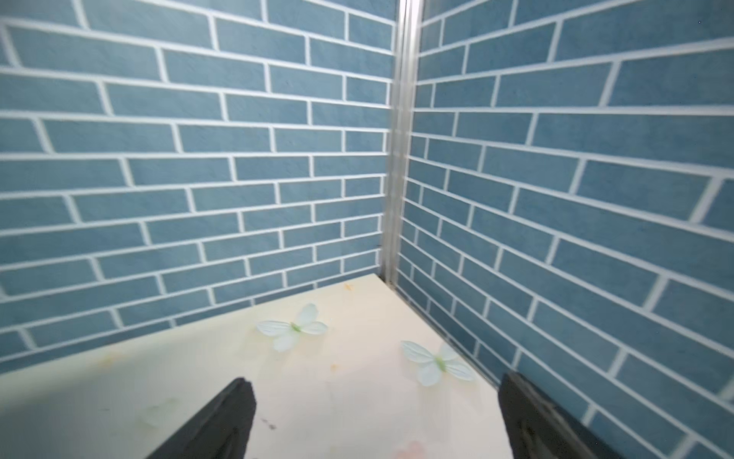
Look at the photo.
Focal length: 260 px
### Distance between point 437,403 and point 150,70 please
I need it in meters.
0.542 m

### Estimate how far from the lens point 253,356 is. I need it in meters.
0.393 m

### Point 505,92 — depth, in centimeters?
35.2 cm

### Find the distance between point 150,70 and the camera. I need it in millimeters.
322 mm

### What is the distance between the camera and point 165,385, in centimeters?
34.5 cm

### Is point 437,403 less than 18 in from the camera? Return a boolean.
true

